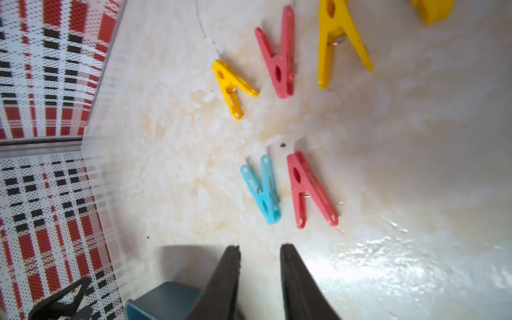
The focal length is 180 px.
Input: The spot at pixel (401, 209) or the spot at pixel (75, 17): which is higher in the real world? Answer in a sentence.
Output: It's the spot at pixel (75, 17).
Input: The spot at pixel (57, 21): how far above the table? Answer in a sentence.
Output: Its height is 0.061 m.
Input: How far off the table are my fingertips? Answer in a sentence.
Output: I'd estimate 0.066 m.
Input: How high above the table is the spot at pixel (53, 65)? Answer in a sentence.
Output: It's 0.064 m up.
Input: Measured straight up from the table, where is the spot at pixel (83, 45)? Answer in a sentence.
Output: It's 0.023 m up.
